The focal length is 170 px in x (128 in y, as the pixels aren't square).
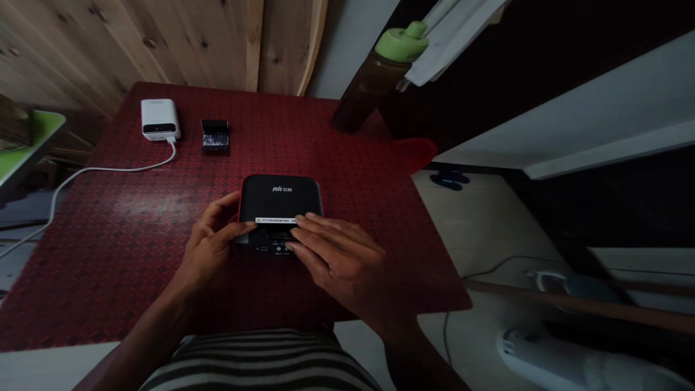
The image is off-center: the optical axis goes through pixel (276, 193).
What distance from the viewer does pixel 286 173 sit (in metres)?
0.397

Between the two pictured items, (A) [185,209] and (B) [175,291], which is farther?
(A) [185,209]

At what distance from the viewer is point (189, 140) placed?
1.330 feet

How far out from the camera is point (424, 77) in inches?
22.75

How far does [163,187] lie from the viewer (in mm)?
342

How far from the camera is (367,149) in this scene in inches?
18.43

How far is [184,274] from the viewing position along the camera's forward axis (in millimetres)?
180

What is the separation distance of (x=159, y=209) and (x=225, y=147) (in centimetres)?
21.3

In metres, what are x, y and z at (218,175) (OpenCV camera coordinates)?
(-0.123, -0.050, 0.371)

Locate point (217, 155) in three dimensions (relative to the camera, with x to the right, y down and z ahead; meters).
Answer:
(-0.134, -0.114, 0.397)

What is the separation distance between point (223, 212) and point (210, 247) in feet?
0.270

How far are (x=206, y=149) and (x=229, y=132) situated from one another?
86mm

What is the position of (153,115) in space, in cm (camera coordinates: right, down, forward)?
(-27.1, -22.7, 38.4)

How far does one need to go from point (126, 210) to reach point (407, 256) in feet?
1.780

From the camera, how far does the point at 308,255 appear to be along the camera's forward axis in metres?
0.192

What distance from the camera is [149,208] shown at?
0.322 metres

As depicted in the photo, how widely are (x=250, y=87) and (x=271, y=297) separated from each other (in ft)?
2.468

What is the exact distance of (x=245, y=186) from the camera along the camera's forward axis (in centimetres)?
25.5

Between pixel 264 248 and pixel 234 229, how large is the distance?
52mm
